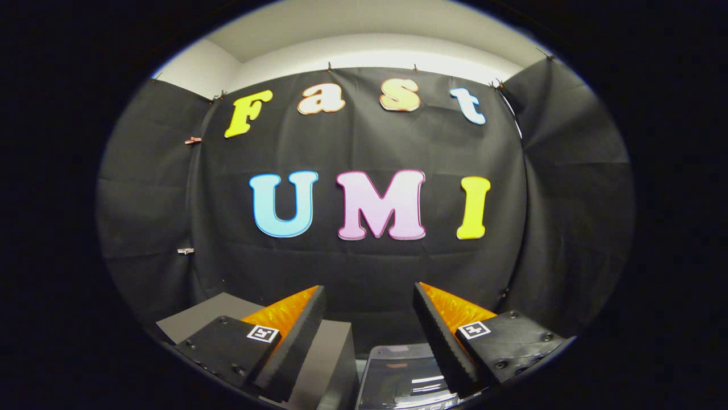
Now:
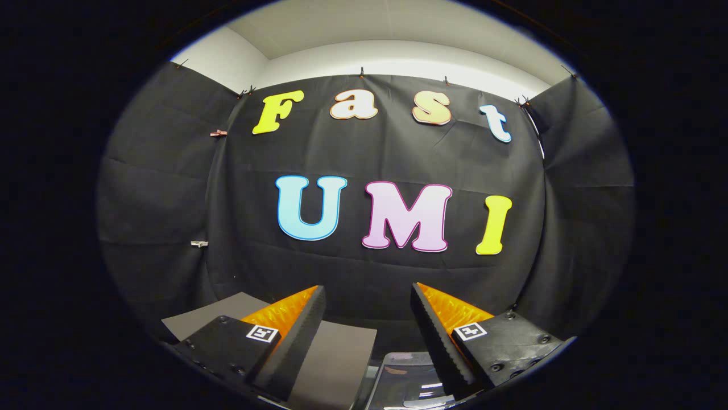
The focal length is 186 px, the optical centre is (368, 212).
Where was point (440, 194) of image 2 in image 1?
[413, 179]
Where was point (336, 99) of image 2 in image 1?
[304, 95]
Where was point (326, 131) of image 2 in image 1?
[294, 127]
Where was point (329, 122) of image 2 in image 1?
[297, 118]
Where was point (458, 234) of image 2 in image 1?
[435, 219]
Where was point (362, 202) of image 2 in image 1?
[334, 194]
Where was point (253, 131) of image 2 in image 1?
[226, 134]
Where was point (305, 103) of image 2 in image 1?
[273, 103]
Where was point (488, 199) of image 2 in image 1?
[464, 181]
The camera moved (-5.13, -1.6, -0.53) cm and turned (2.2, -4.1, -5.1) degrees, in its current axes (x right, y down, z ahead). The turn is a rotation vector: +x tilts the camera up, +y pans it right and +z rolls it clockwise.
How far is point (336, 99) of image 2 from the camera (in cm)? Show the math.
Same point in image 1: (304, 95)
Lens distortion: too large to triangulate
Estimated depth ≈ 74.5 cm
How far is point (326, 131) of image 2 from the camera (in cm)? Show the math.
Same point in image 1: (294, 127)
Lens distortion: too large to triangulate
Estimated depth ≈ 75.0 cm
